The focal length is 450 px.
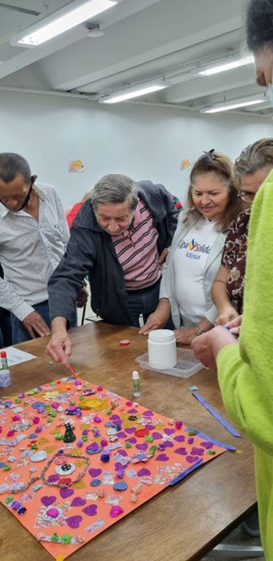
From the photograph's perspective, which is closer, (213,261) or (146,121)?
(213,261)

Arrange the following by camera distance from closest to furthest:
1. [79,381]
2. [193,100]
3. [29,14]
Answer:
[79,381] → [29,14] → [193,100]

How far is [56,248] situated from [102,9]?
2.12 metres

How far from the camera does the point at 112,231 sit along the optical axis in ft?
5.96

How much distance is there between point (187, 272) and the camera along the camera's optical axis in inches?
74.9

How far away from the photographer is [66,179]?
6.96 meters

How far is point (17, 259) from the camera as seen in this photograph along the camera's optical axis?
2297 mm

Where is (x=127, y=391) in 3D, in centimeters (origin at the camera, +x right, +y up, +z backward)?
(-3, -33, -135)

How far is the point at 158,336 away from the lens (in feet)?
4.91

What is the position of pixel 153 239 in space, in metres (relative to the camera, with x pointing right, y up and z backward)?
(0.08, 0.19, -2.10)

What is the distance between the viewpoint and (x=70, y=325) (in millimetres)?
1973

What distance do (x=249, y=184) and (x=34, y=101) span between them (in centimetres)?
562

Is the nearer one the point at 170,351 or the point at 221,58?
the point at 170,351

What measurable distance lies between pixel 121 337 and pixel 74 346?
0.20 m

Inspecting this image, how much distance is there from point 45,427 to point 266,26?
1.00 m

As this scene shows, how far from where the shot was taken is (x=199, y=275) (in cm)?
187

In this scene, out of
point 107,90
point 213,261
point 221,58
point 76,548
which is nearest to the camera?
point 76,548

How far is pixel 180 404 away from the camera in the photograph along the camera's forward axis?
4.10 ft

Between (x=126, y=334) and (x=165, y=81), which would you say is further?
(x=165, y=81)

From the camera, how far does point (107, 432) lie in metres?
1.12

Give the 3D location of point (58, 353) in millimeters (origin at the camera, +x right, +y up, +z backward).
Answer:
(-266, -247, -1538)

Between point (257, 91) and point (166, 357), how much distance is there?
819 cm

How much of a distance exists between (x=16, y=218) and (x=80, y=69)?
15.1 ft
